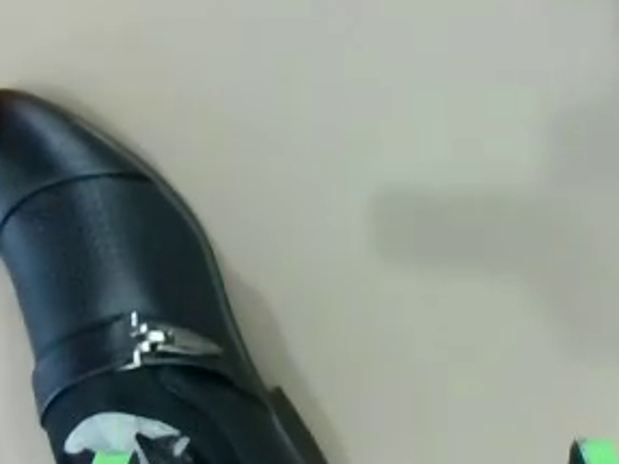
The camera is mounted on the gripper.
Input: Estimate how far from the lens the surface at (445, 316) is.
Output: Close to 0.352 m.
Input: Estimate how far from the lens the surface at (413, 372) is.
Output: Close to 0.360 m.
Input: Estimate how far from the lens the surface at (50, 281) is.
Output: Close to 0.329 m.
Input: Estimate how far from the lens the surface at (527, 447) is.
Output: Close to 0.351 m.
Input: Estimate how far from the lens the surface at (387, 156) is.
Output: Close to 0.348 m.
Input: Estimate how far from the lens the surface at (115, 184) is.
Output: Close to 0.345 m.
